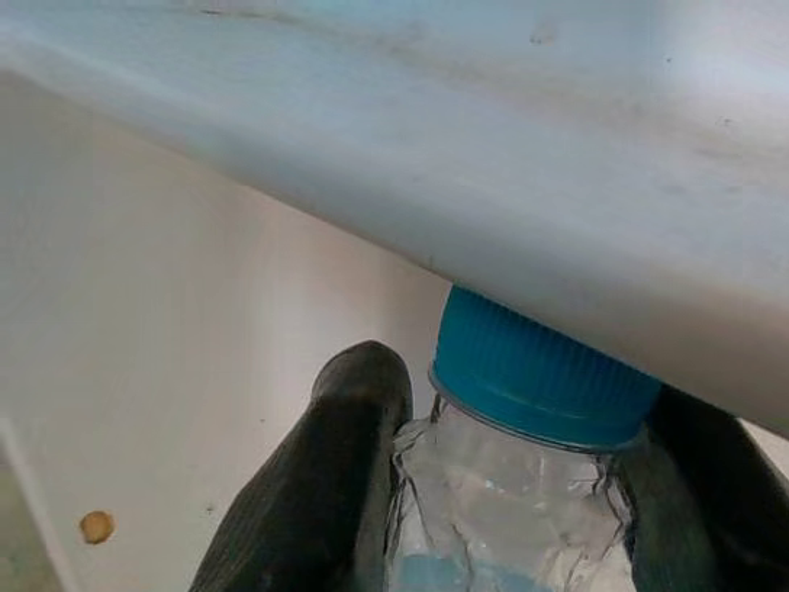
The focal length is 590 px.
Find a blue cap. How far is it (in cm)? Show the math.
Pixel: (541, 375)
Endpoints: (439, 338), (638, 432)
Apparent size = √((638 - 439)² + (432 - 338)²) = 220 px
True size ≈ 2.8 cm
Depth = focal length · true size / apparent size = 590 · 2.8 / 220 = 7.5 cm
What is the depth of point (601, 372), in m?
0.075
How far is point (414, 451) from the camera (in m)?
0.078
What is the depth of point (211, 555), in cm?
6.6
